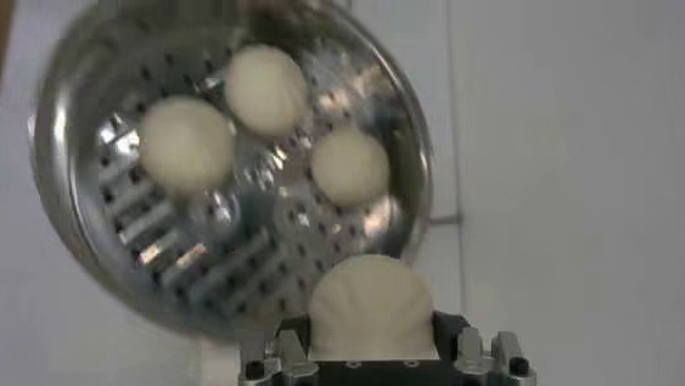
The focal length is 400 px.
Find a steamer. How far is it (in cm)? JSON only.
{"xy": [224, 158], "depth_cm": 33.1}
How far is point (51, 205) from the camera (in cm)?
24.7
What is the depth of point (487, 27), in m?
0.608
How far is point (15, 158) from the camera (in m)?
0.427
